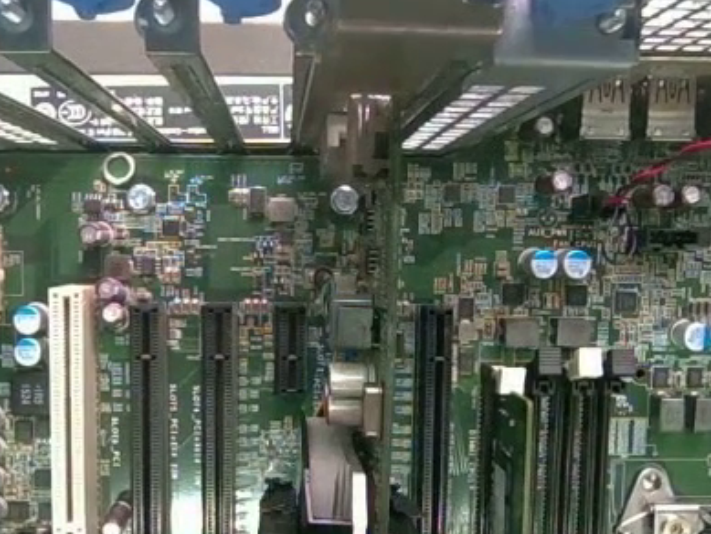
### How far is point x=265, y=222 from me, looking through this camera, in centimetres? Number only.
20.6

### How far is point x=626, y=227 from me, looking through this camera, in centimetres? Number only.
21.4

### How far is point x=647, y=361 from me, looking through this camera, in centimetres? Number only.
21.8

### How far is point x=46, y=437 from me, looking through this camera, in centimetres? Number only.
20.1

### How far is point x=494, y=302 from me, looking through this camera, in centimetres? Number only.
21.3

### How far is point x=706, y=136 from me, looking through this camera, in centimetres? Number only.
20.1

